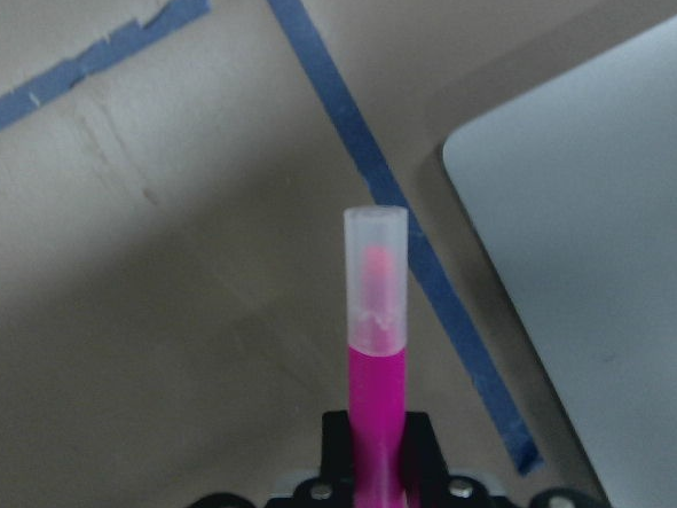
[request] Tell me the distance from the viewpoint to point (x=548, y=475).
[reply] Around 19.7cm.
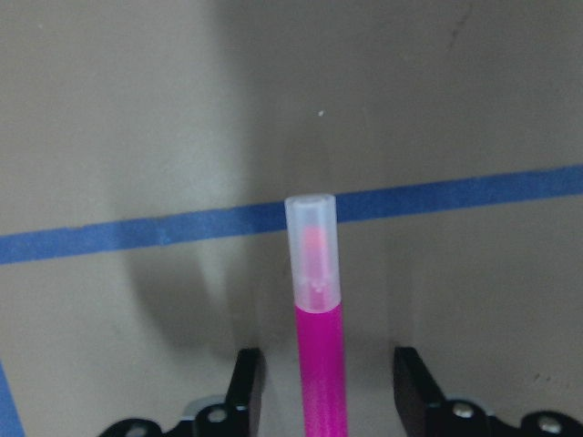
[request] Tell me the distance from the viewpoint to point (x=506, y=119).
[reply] Around 13.3cm.
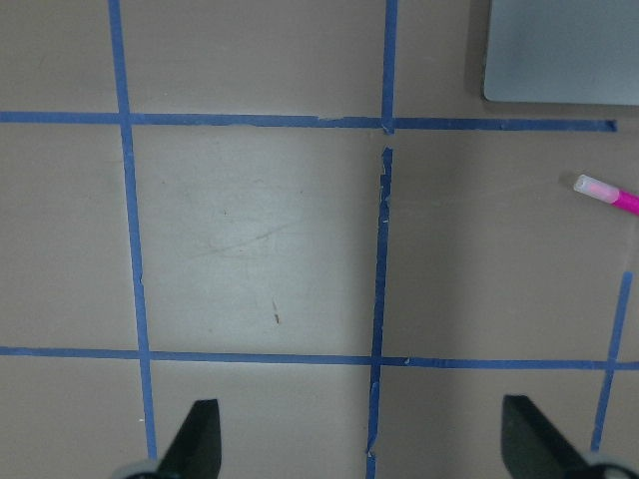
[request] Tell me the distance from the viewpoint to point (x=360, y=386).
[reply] Around 48.7cm.
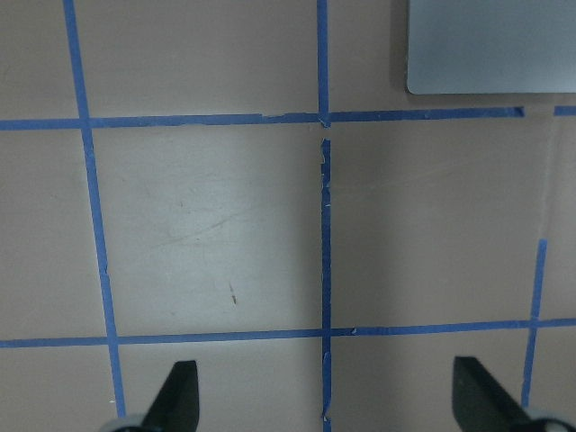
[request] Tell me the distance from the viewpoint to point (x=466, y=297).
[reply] Around 47.2cm.
